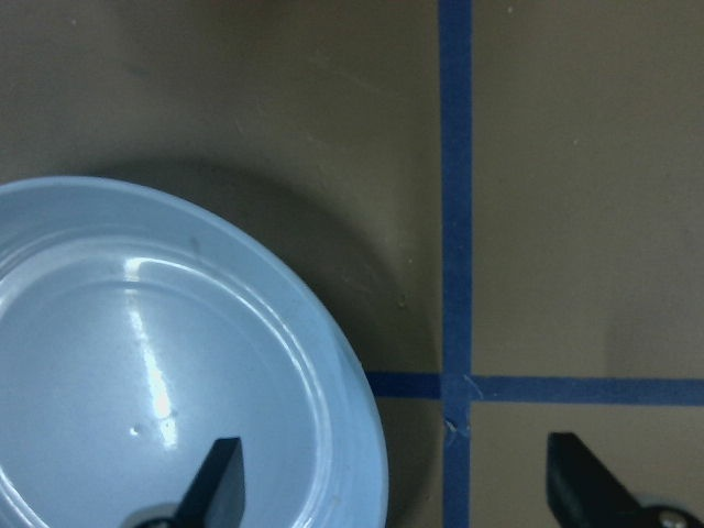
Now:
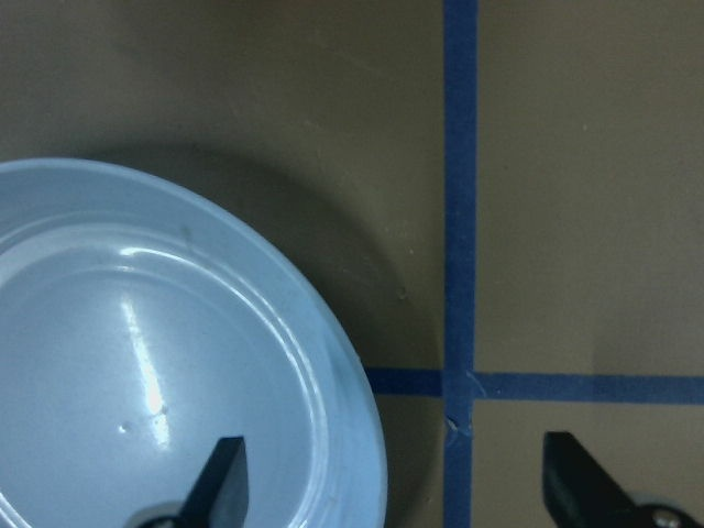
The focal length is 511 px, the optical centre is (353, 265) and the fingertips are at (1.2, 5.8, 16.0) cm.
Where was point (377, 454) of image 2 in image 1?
[378, 454]
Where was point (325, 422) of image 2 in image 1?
[328, 424]
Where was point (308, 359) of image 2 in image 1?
[312, 363]
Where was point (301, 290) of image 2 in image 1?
[305, 299]
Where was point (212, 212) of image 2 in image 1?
[218, 225]
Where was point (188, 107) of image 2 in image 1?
[195, 125]
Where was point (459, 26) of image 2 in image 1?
[454, 46]
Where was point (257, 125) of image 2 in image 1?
[261, 142]
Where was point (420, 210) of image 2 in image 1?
[419, 222]
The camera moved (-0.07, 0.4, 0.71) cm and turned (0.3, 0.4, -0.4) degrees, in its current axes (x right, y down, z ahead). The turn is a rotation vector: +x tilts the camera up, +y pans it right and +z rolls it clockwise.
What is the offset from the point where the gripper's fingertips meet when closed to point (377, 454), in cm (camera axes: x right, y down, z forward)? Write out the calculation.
Same point in image 1: (378, 454)
Lens distortion: small
With the camera's turn undone = (378, 454) rotated by (-0.3, -0.4, 0.4) degrees = (373, 457)
Parallax in x = 373 - 377 = -4 px, too small to triangulate
Estimated depth ≈ 16.3 cm
Right of the camera = (x - centre x) × depth / focal length = (377 - 353) × 16.3 / 511 = 0.8 cm
Down from the camera = (y - centre y) × depth / focal length = (454 - 265) × 16.3 / 511 = 6.0 cm
From the fingertips = (right, down, depth) - fingertips = (0.8, 6.0, 16.3) - (1.2, 5.8, 16.0) = (-0.4, 0.2, 0.3) cm
Is that point where the fingertips would close? yes
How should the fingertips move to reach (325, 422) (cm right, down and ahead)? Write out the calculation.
Same point in image 1: (328, 424)
Lens distortion: small
With the camera's turn undone = (328, 424) rotated by (-0.3, -0.4, 0.4) degrees = (323, 427)
Parallax in y = 427 - 422 = 5 px, too small to triangulate
Estimated depth ≈ 17.4 cm
Right of the camera = (x - centre x) × depth / focal length = (325 - 353) × 17.4 / 511 = -1.0 cm
Down from the camera = (y - centre y) × depth / focal length = (422 - 265) × 17.4 / 511 = 5.3 cm
From the fingertips = (right, down, depth) - fingertips = (-1.0, 5.3, 17.4) - (1.2, 5.8, 16.0) = (-2.2, -0.5, 1.4) cm
Is that point where the fingertips would close? maybe
